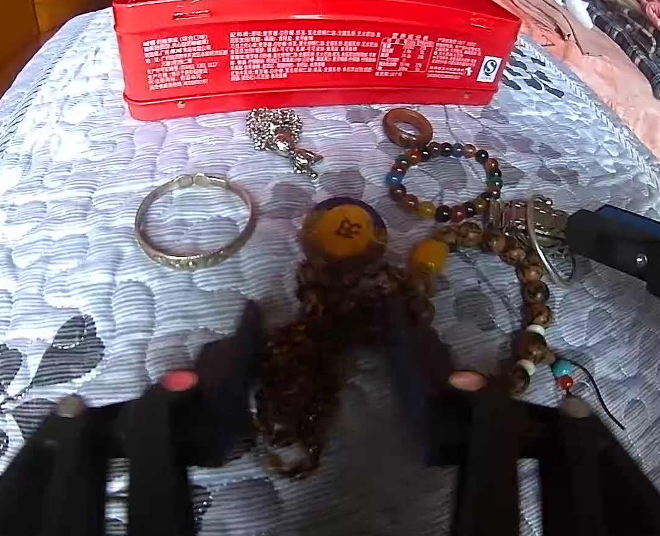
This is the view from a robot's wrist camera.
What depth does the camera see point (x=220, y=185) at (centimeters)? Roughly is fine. 16
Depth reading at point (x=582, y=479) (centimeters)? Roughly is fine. 5
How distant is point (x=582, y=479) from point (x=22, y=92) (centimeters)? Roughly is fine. 35
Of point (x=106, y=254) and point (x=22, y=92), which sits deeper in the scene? point (x=22, y=92)
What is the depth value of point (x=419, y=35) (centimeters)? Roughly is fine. 18
